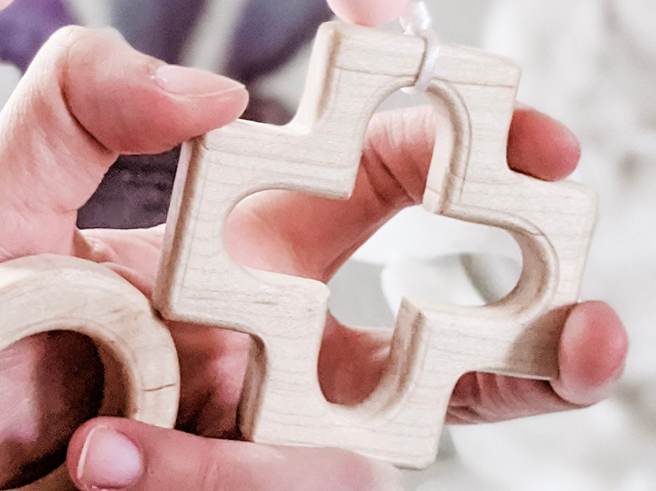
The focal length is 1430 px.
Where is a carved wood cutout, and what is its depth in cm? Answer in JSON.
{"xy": [331, 175], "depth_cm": 23.0}
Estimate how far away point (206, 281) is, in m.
0.230
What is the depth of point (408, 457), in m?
0.245
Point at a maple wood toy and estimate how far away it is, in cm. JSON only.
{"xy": [194, 204], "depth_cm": 22.7}
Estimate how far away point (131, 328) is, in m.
0.232
